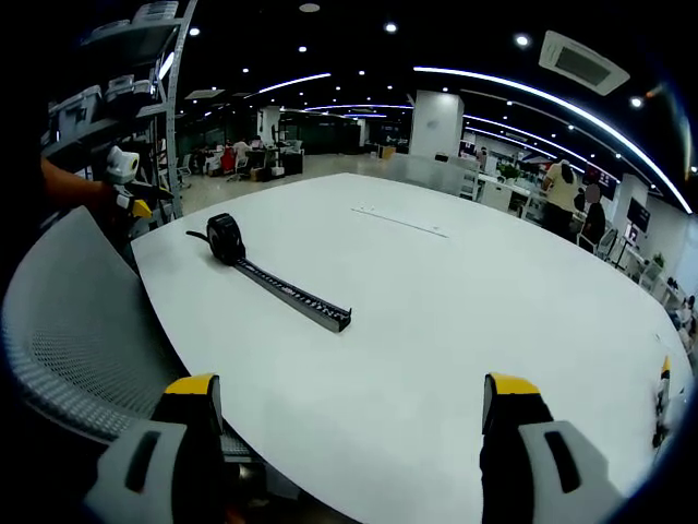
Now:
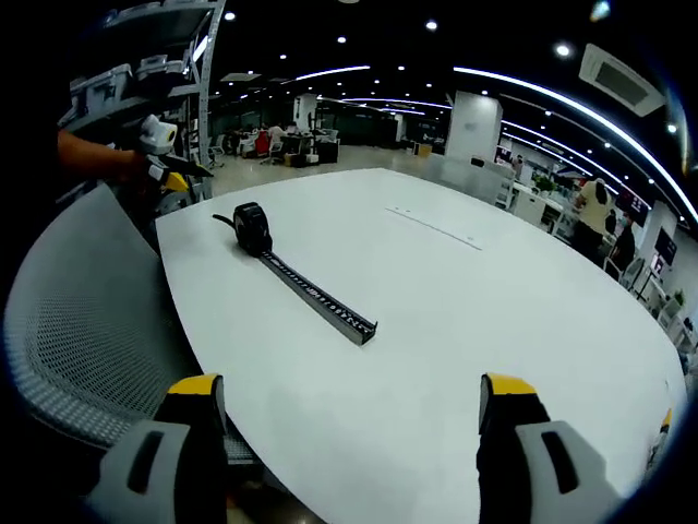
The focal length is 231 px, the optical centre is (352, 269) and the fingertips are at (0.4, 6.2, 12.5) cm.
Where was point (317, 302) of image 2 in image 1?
[293, 299]
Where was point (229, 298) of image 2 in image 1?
[210, 305]
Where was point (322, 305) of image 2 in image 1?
[298, 301]
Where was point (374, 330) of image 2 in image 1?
[349, 316]
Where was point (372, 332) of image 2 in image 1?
[348, 318]
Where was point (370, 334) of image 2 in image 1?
[346, 321]
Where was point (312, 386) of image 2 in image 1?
[300, 389]
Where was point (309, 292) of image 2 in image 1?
[284, 290]
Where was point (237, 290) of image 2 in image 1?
[216, 298]
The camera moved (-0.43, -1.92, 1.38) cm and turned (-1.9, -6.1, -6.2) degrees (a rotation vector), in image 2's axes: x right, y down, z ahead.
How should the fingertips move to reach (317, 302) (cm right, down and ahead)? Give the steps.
Same point in image 1: (293, 299)
Lens distortion: small
With the camera's turn undone = (293, 299) rotated by (1.9, 6.1, 6.2) degrees = (316, 286)
Parallax in y = 286 - 302 = -16 px
Pixels from centre = 286 - 269 = 17 px
Depth = (focal length * move down - pixels from centre * move ahead) / parallax = (231 * (-1.92) - 17 * 1.38) / (-16) = (-443.52 - 23.46) / (-16) = -466.98 / (-16) = 29.2 cm
Right of the camera = (x - centre x) * depth / focal length = (317 - 352) * 29.2 / 231 = -4.4 cm
Down from the camera = (y - centre y) * depth / focal length = (302 - 269) * 29.2 / 231 = 4.2 cm
Offset = (right, down, depth) - fingertips = (-4.4, 4.2, 29.2) - (0.4, 6.2, 12.5) = (-4.8, -2.0, 16.7) cm
Would the fingertips close on that exact spot? no
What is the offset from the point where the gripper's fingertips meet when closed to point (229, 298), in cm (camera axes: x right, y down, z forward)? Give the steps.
Same point in image 1: (210, 305)
Lens distortion: large, but it has little effect on this depth
With the camera's turn undone = (210, 305) rotated by (1.9, 6.1, 6.2) degrees = (240, 282)
Parallax in y = 282 - 298 = -16 px
Pixels from centre = 282 - 269 = 13 px
Depth = (focal length * move down - pixels from centre * move ahead) / parallax = (231 * (-1.92) - 13 * 1.38) / (-16) = (-443.52 - 17.94) / (-16) = -461.46 / (-16) = 28.8 cm
Right of the camera ≈ -17.1 cm
Down from the camera ≈ 4.1 cm
Offset = (right, down, depth) - fingertips = (-17.1, 4.1, 28.8) - (0.4, 6.2, 12.5) = (-17.5, -2.1, 16.3) cm
Would the fingertips close on that exact spot? no
